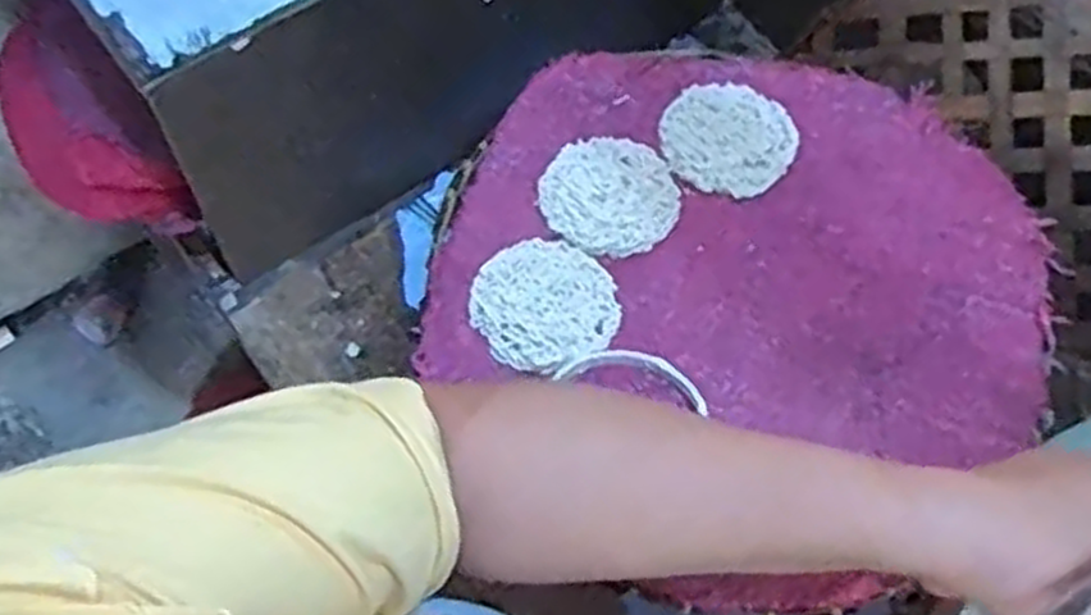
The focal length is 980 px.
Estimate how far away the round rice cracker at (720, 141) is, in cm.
59.2
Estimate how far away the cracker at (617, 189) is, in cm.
57.1
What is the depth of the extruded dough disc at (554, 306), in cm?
53.5
